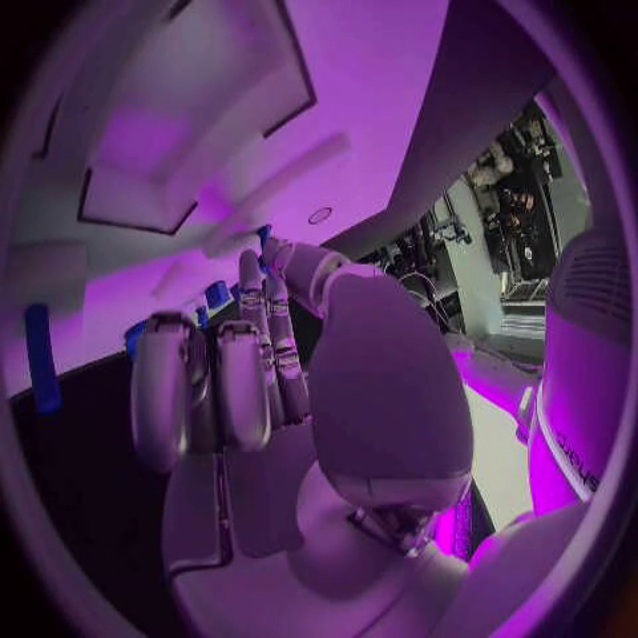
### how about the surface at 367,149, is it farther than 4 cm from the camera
Yes.

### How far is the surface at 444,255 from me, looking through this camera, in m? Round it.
1.30 m.

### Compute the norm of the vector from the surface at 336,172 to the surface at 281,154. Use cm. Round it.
5 cm.

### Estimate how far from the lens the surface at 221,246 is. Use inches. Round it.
5 in.

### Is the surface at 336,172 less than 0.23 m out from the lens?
Yes.

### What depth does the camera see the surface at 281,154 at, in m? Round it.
0.07 m.

